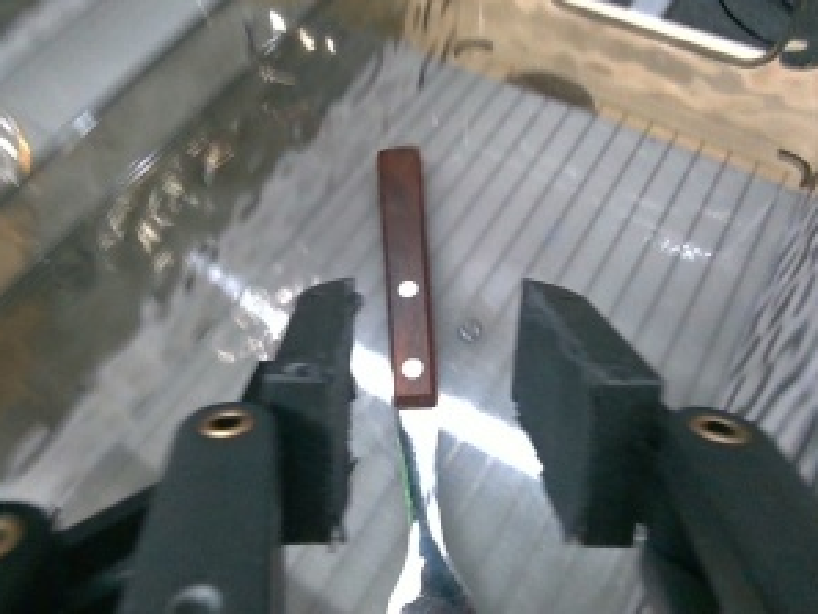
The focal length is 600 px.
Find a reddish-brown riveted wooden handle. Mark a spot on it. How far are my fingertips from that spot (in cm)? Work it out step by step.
Where the fingertips would meet: pixel (424, 318), depth ≈ 11.2 cm
Reddish-brown riveted wooden handle: pixel (400, 163), depth ≈ 21.7 cm
Ahead = object depth - fingertip depth = 21.7 - 11.2 = 10.5 cm
Right of the fingertips ≈ 0.0 cm
Down from the fingertips ≈ -5.0 cm
Straight-line distance = √(ahead² + right² + down²) = √(10.5² + 0.0² + (-5.0)²) = 11.6 cm
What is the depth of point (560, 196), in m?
0.222
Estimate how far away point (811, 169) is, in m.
0.213
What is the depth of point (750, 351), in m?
0.175
